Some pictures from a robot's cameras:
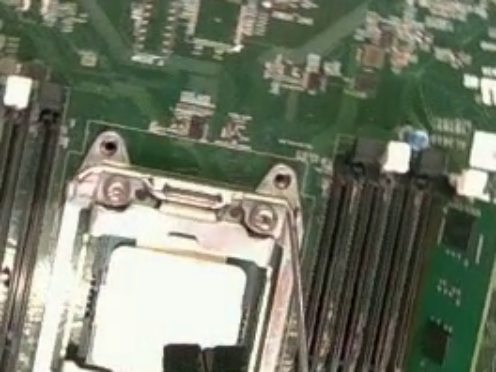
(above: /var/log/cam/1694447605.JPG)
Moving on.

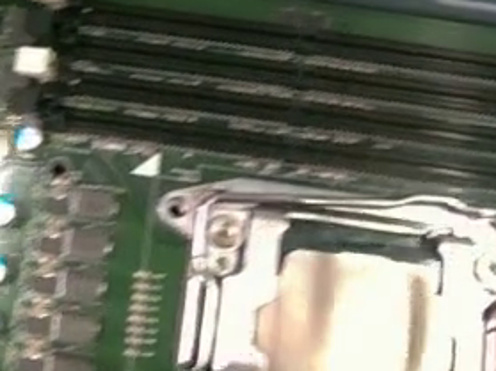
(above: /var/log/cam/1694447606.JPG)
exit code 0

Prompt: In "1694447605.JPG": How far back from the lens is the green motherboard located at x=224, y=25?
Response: 23.3 centimetres

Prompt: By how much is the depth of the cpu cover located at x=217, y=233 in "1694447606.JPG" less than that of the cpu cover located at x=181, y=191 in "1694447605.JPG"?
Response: 5.0 centimetres

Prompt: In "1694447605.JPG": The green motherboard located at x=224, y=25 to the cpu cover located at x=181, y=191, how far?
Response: 5.4 centimetres

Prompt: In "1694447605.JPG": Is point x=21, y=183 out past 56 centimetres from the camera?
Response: no

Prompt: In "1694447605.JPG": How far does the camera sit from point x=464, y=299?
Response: 23.0 centimetres

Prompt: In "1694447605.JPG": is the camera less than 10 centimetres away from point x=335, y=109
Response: no

